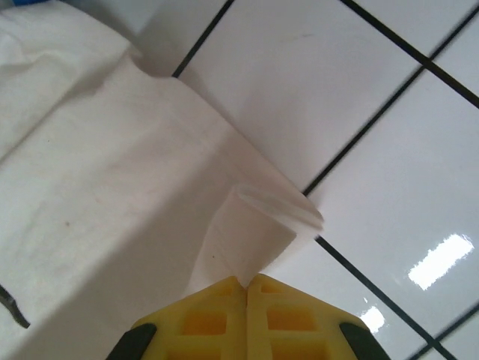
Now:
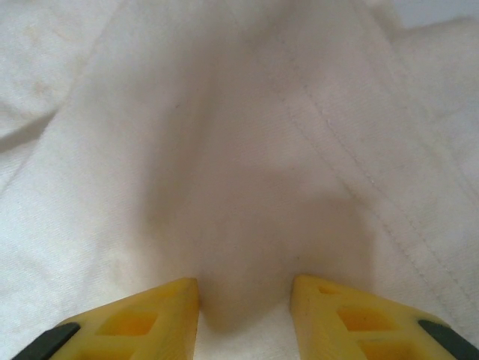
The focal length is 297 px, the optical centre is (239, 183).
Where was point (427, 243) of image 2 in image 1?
[190, 152]
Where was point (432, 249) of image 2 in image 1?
[193, 154]
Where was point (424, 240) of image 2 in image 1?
[188, 151]
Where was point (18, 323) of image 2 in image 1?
[32, 277]
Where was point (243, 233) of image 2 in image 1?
[114, 182]
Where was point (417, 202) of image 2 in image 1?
[178, 135]
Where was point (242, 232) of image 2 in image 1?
[113, 182]
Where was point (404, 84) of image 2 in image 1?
[152, 84]
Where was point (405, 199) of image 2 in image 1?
[173, 136]
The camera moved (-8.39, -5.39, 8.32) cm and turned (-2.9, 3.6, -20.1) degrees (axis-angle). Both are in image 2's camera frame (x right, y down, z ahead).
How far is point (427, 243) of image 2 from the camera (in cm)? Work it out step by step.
Match in image 1: (190, 152)
Lens distortion: small
Corrected for the turn = (190, 152) rotated by (2.9, -3.6, 20.1) degrees = (187, 118)
Shift in x = 187 − 427 = -240 px
Pixels from centre = 187 − 239 = -52 px
Depth = (focal length × move right − pixels from centre × move ahead) ÷ shift = (297 × (-8.39) − (-52) × 8.32) ÷ (-240) = (-2491.83 − (-432.64)) ÷ (-240) = -2059.19 ÷ (-240) = 8.6 cm
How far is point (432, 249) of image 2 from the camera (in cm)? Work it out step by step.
Match in image 1: (193, 154)
Lens distortion: small
Corrected for the turn = (193, 154) rotated by (2.9, -3.6, 20.1) degrees = (189, 121)
Shift in x = 189 − 432 = -243 px
Pixels from centre = 189 − 239 = -50 px
Depth = (focal length × move right − pixels from centre × move ahead) ÷ shift = (297 × (-8.39) − (-50) × 8.32) ÷ (-243) = (-2491.83 − (-416)) ÷ (-243) = -2075.83 ÷ (-243) = 8.5 cm
